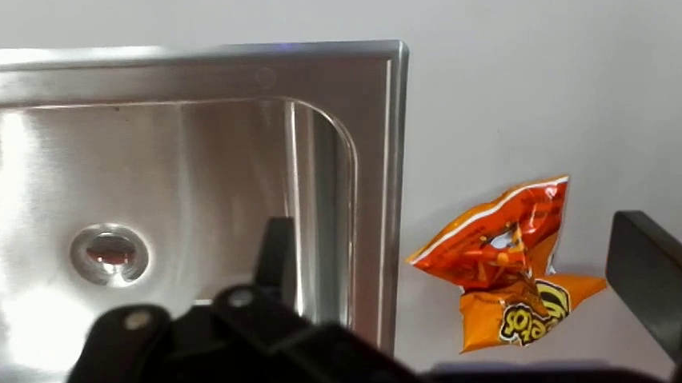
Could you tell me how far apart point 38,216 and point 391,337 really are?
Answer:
I get 12.5 inches.
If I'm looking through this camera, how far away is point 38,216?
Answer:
I'd estimate 19.9 inches.
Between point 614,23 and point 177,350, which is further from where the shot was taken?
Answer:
Point 614,23 is deeper.
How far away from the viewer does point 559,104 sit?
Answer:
Somewhere near 14.8 inches.
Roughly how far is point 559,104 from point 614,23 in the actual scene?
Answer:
2.3 inches or so.
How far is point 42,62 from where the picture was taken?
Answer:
Its depth is about 13.1 inches.
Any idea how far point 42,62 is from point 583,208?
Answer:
Roughly 14.3 inches in a straight line.
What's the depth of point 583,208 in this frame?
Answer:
That's 16.3 inches.
